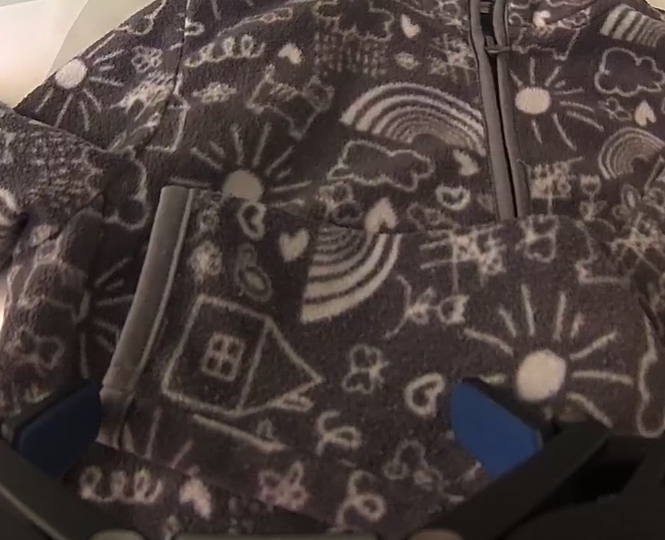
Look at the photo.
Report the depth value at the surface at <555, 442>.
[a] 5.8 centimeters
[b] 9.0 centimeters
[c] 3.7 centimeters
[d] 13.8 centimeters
b
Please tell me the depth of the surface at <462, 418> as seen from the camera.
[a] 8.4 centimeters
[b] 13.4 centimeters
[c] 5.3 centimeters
b
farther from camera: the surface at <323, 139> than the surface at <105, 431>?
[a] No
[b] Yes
b
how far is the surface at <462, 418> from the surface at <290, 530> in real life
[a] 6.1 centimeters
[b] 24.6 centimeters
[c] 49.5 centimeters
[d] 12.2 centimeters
a
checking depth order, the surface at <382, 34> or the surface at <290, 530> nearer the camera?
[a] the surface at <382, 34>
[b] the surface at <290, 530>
b
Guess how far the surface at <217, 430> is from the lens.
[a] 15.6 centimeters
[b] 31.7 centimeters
a
